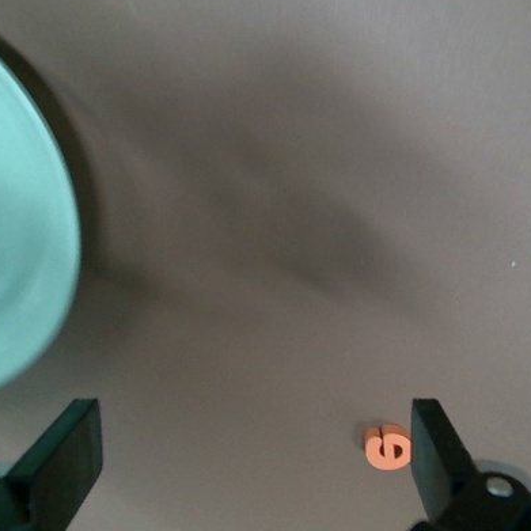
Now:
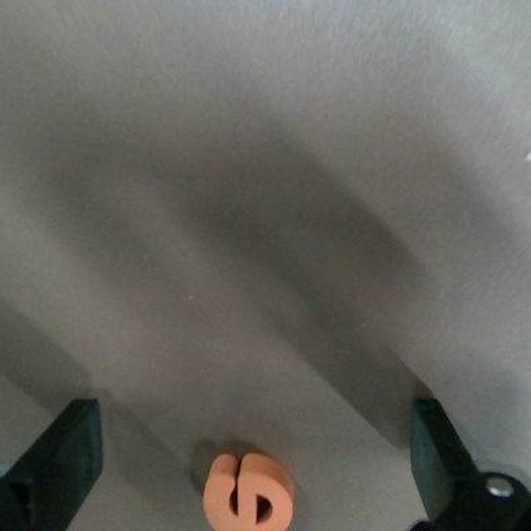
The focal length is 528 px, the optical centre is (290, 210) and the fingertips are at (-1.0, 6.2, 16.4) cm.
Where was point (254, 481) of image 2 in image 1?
[392, 437]
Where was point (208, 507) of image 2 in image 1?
[368, 454]
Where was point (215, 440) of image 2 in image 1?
[365, 420]
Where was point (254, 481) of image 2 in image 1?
[392, 438]
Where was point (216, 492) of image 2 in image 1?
[372, 446]
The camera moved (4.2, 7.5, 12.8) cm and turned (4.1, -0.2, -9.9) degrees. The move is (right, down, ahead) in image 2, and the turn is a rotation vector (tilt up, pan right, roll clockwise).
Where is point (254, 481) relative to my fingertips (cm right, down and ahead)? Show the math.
Match in image 1: (392, 437)
Lens distortion: small
With the camera's turn undone = (392, 437) rotated by (-4.1, 0.2, 9.9) degrees = (352, 498)
Disparity in x = 352 − 254 = 98 px
Pixels from centre = 352 − 290 = 62 px
Depth = (focal length × move right − pixels from centre × move ahead) / disparity = (528 × 4.2 − 62 × 12.8) / 98 = (2217.6 − 793.6) / 98 = 1424 / 98 = 14.5 cm
Right of the camera = (x − centre x) × depth / focal length = (254 − 290) × 14.5 / 528 = -1.0 cm
Down from the camera = (y − centre y) × depth / focal length = (481 − 210) × 14.5 / 528 = 7.4 cm
Offset = (right, down, depth) − fingertips = (-1.0, 7.4, 14.5) − (-1.0, 6.2, 16.4) = (0.0, 1.2, -1.9) cm
Between the fingers? maybe
